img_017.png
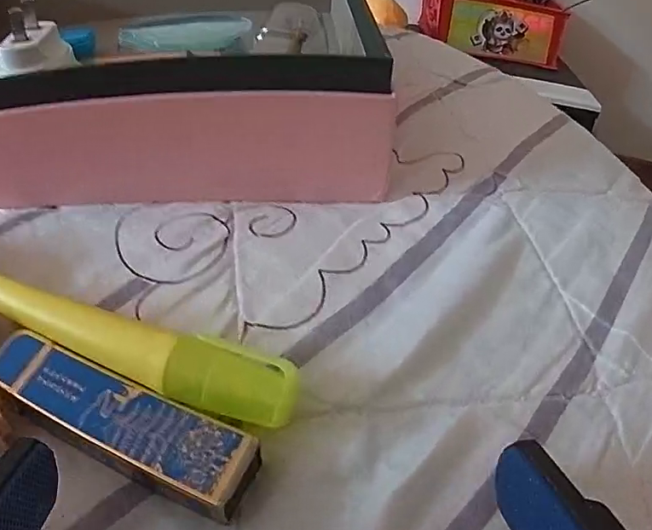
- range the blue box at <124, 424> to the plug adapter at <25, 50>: 0.164 meters.
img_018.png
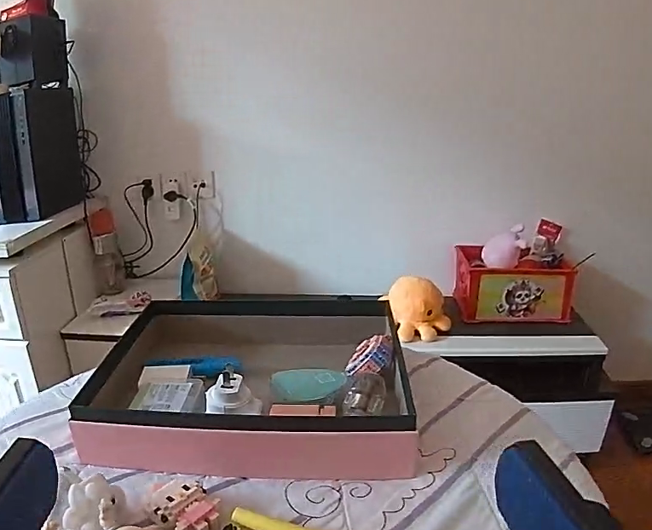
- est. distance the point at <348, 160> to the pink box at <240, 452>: 1.235 meters.
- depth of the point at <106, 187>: 1.576 meters.
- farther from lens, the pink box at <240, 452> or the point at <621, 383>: The point at <621, 383>.
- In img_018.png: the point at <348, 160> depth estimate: 1.526 meters.
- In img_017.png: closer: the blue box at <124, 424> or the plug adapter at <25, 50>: The blue box.
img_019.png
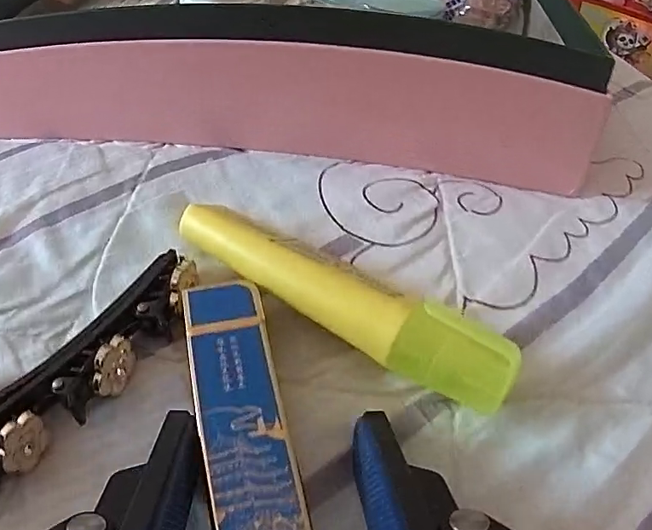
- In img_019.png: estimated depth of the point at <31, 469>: 0.108 meters.
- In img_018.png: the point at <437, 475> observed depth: 0.389 meters.
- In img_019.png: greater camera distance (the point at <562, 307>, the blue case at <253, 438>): The point at <562, 307>.
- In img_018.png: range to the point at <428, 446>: 0.426 meters.
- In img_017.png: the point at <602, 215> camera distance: 0.204 meters.
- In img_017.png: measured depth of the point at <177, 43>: 0.223 meters.
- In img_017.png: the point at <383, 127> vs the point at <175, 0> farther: The point at <175, 0>.
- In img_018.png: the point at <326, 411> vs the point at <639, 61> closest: The point at <326, 411>.
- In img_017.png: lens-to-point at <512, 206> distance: 0.202 meters.
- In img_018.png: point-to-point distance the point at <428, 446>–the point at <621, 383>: 1.615 meters.
